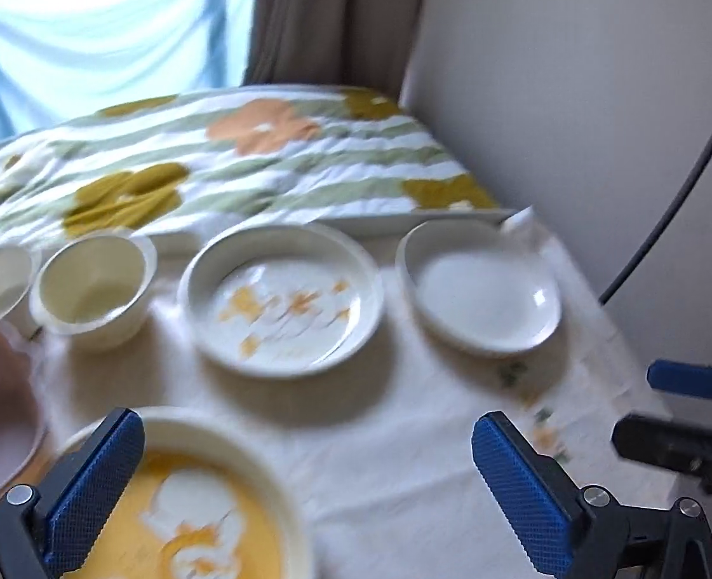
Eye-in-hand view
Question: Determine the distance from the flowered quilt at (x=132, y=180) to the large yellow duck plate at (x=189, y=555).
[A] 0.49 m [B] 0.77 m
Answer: [B] 0.77 m

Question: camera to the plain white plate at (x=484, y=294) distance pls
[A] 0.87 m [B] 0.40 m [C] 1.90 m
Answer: [B] 0.40 m

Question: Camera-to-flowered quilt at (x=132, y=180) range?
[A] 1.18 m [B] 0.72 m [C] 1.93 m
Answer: [B] 0.72 m

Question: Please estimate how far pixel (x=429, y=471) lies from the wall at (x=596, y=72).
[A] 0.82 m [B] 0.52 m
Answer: [A] 0.82 m

